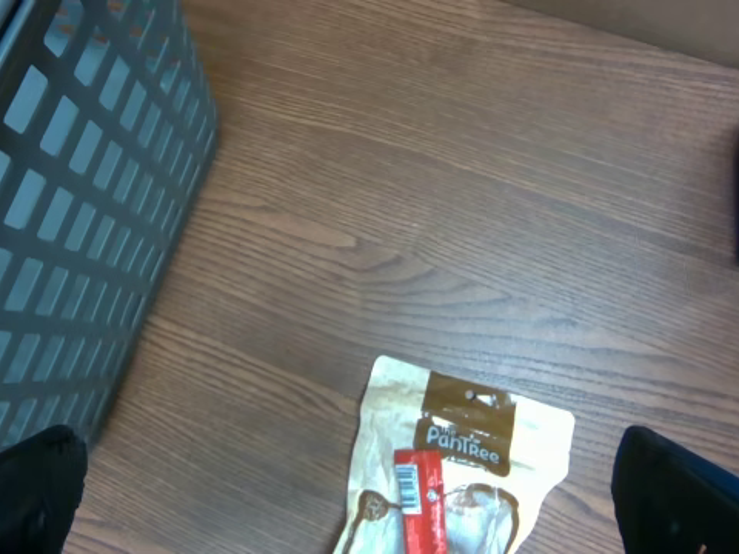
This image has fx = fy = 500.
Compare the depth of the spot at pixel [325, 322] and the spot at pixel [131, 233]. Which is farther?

the spot at pixel [325, 322]

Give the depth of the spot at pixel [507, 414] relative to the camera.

approx. 38 centimeters

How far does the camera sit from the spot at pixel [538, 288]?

approx. 41 centimeters

